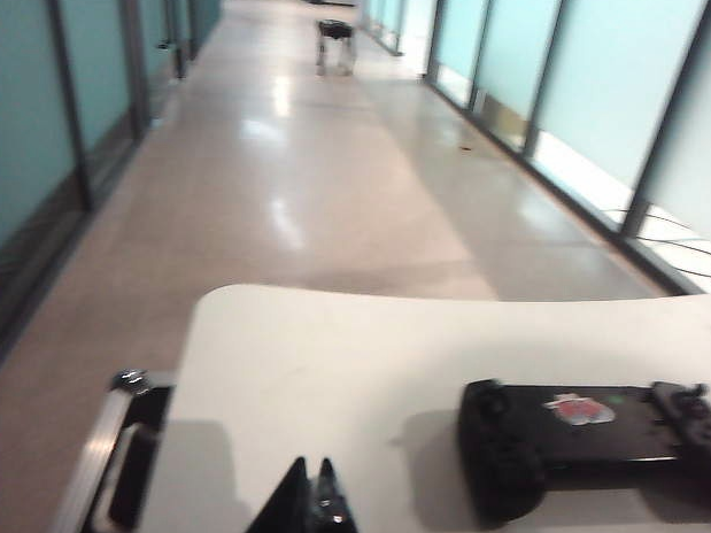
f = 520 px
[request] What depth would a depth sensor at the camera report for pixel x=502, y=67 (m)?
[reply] 3.55 meters
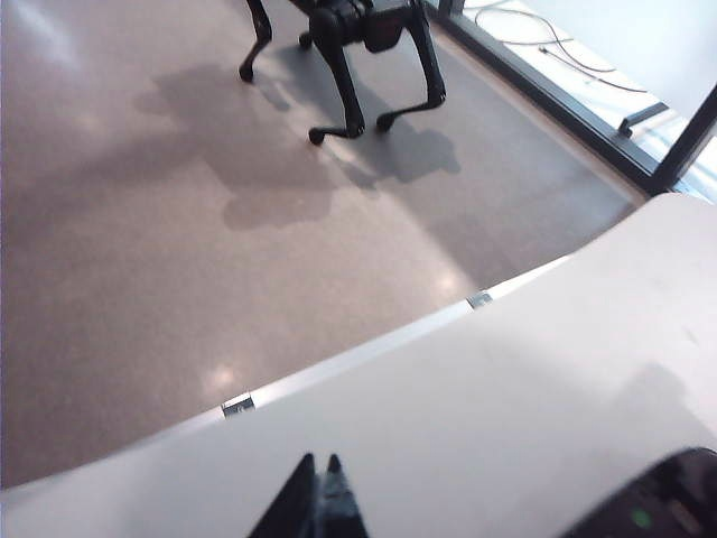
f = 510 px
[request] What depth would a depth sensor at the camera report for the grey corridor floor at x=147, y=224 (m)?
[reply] 1.31 meters
